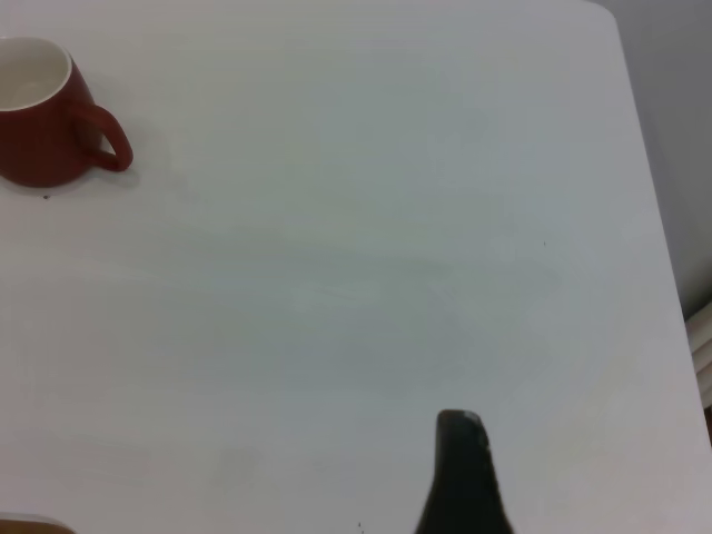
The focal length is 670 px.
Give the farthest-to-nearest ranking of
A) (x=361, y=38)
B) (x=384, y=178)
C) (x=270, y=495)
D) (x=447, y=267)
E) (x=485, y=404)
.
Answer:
(x=361, y=38)
(x=384, y=178)
(x=447, y=267)
(x=485, y=404)
(x=270, y=495)

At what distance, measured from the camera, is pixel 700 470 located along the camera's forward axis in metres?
0.485

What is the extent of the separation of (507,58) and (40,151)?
0.437 m

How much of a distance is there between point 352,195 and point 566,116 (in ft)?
0.746

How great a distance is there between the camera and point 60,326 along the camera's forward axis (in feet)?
1.628

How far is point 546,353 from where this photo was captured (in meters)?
0.520

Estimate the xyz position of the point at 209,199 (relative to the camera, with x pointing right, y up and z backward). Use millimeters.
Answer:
(-116, 61, -561)

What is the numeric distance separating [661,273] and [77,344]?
1.517 feet

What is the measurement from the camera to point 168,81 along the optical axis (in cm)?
62.0

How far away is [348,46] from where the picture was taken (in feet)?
2.173

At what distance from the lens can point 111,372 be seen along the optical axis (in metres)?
0.483

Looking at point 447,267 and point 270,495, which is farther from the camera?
point 447,267

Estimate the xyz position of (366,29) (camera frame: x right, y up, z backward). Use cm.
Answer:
(1.6, 24.2, -67.6)

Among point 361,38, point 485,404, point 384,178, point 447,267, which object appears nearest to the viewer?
point 485,404

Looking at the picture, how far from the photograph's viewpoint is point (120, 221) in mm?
543

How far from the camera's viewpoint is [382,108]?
2.057ft

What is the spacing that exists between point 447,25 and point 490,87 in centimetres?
8.9

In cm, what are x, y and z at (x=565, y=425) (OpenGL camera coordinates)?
(15.6, -11.1, -49.3)

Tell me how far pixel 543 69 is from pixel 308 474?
0.453m

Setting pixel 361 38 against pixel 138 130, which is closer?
pixel 138 130

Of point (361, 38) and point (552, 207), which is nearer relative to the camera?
point (552, 207)

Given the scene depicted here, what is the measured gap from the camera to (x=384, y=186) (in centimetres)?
58.3

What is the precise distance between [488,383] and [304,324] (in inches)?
5.70
